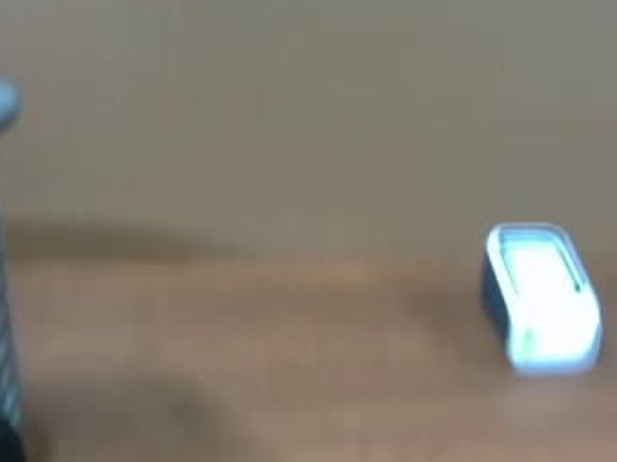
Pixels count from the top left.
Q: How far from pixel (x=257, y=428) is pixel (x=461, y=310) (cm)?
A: 27.7
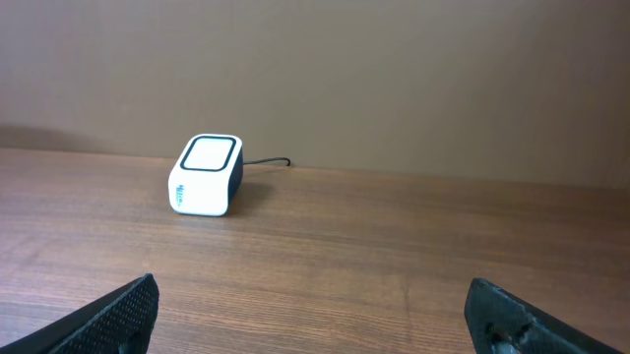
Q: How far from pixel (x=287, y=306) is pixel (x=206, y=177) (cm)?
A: 22.1
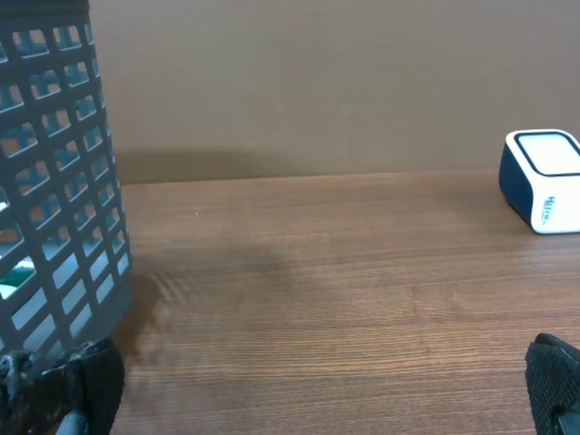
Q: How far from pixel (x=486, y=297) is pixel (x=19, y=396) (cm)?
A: 36.1
